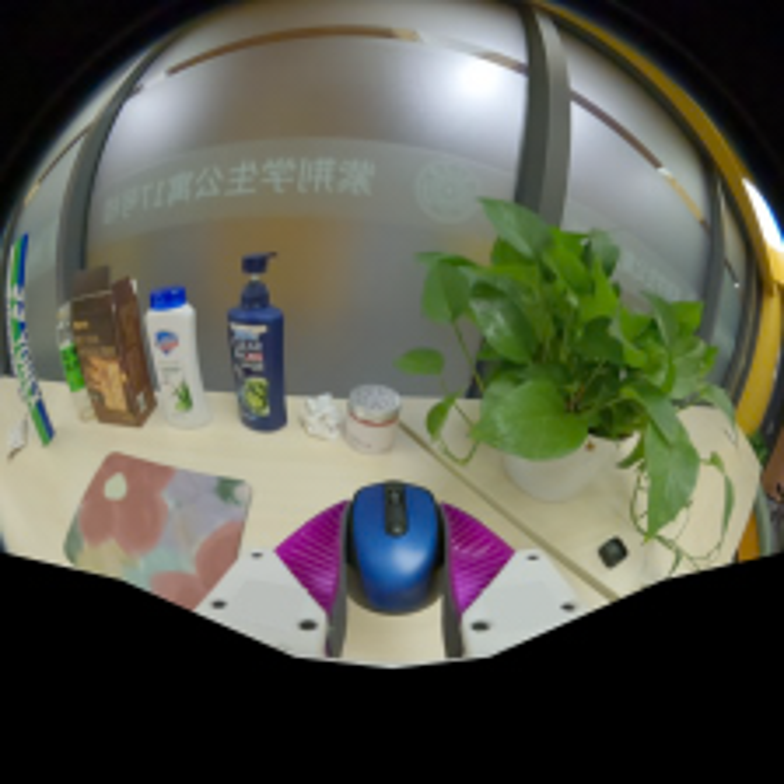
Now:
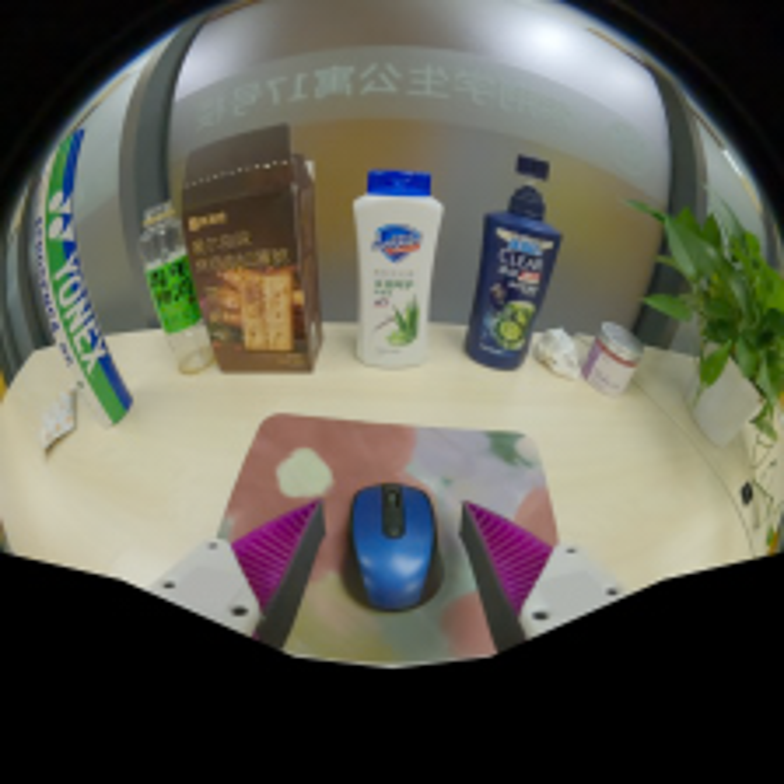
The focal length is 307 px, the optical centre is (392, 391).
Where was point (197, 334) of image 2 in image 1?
[86, 394]
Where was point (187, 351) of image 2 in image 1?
[83, 405]
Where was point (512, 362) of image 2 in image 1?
[269, 425]
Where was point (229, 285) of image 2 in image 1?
[94, 366]
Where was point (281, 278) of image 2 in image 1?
[114, 365]
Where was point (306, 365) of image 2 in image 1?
[137, 422]
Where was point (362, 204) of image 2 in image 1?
[148, 317]
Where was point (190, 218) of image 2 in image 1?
[74, 322]
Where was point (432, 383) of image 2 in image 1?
[204, 440]
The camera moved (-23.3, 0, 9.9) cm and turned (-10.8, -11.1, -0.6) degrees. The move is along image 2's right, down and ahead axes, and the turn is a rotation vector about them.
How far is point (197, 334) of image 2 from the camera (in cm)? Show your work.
In image 1: (86, 394)
Lens distortion: too large to triangulate
Estimated depth ≈ 30.3 cm
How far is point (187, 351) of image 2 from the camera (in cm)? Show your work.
In image 1: (83, 405)
Lens distortion: too large to triangulate
Estimated depth ≈ 30.3 cm
